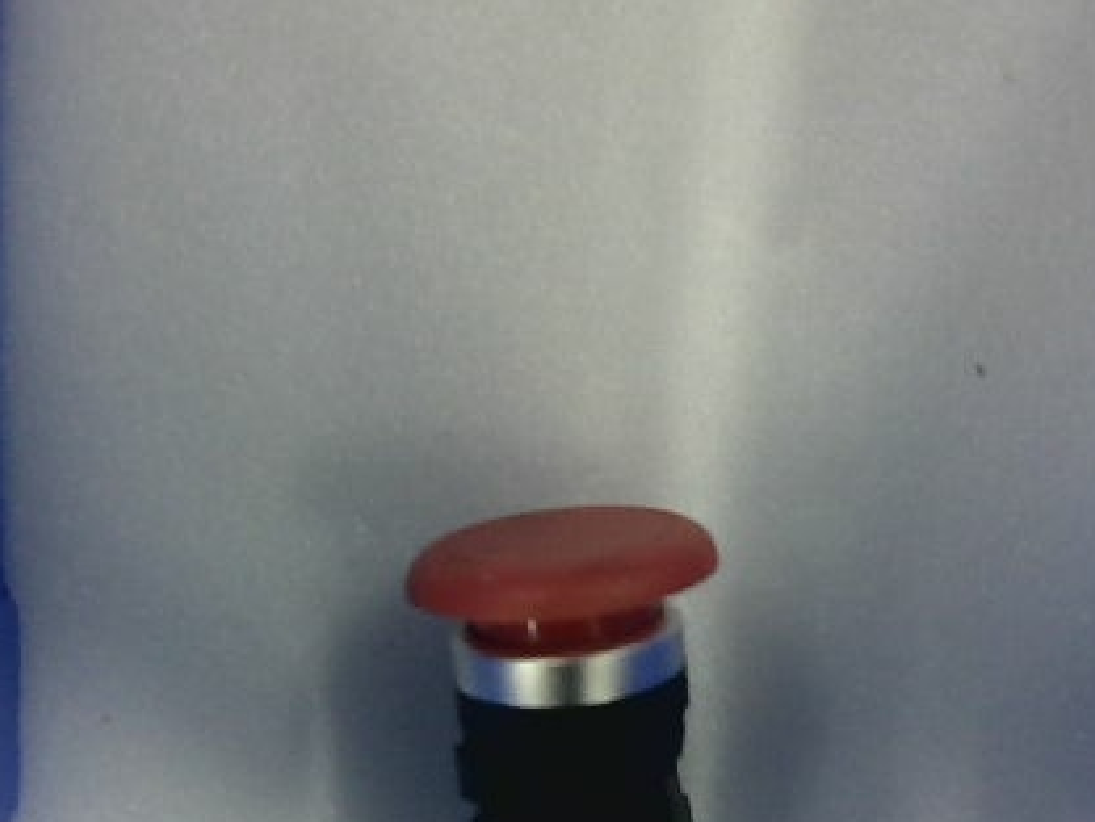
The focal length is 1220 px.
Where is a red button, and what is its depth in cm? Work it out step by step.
Location: (579, 579)
Edges: (408, 590), (711, 570)
Apparent size = sqrt((711 - 408)^2 + (590 - 570)^2) = 304 px
True size: about 4.0 cm
Depth = focal length * true size / apparent size = 1220 * 4.0 / 304 = 16.1 cm
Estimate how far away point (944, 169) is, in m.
0.17
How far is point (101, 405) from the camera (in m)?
0.17
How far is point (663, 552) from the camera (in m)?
0.16
